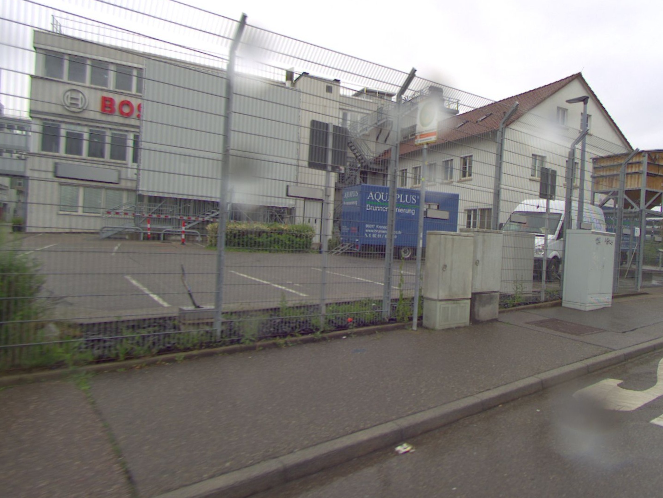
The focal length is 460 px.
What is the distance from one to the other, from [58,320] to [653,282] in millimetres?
13613

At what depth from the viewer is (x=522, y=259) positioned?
9349 millimetres

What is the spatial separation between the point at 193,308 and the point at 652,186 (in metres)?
19.6

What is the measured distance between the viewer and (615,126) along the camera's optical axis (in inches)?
1111

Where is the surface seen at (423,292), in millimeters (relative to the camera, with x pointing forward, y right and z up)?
(7041, 1417, -649)

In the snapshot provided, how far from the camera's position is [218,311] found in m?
5.90

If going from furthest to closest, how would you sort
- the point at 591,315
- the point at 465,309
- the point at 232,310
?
the point at 591,315, the point at 465,309, the point at 232,310

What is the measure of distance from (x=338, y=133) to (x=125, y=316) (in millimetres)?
3324

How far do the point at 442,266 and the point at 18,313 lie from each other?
5013 millimetres

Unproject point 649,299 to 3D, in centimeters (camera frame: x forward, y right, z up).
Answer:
(1045, 746, -115)

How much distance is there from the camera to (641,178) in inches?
709

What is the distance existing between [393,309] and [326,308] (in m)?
1.07

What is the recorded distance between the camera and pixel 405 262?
267 inches

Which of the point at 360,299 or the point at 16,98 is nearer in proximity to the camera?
the point at 16,98

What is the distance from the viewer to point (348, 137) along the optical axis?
6123 millimetres

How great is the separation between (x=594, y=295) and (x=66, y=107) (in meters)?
9.08

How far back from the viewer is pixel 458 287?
6.86 metres

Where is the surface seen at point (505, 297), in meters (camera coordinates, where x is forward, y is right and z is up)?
(8.42, 3.24, -0.87)

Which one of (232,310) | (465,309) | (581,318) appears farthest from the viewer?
(581,318)

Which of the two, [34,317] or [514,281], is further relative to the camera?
[514,281]

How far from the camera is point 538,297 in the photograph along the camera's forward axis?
29.2 feet

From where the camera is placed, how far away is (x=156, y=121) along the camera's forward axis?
15.5 ft

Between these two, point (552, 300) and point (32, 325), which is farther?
point (552, 300)
